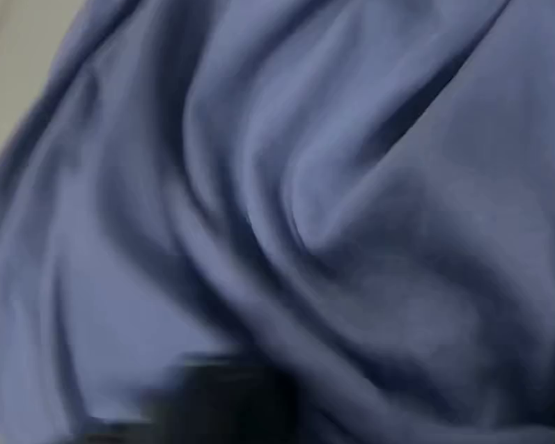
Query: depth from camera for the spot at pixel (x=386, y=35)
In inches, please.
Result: roughly 6 inches
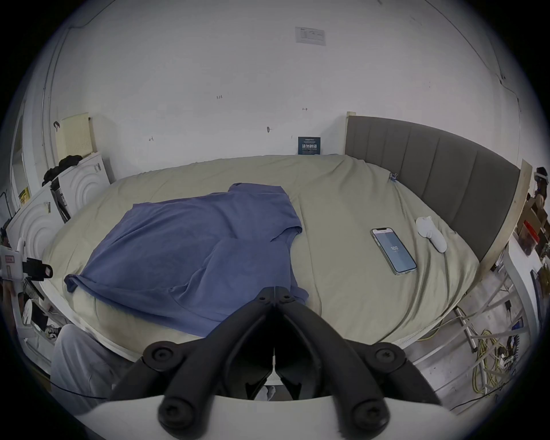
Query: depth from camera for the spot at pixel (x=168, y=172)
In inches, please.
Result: roughly 37 inches
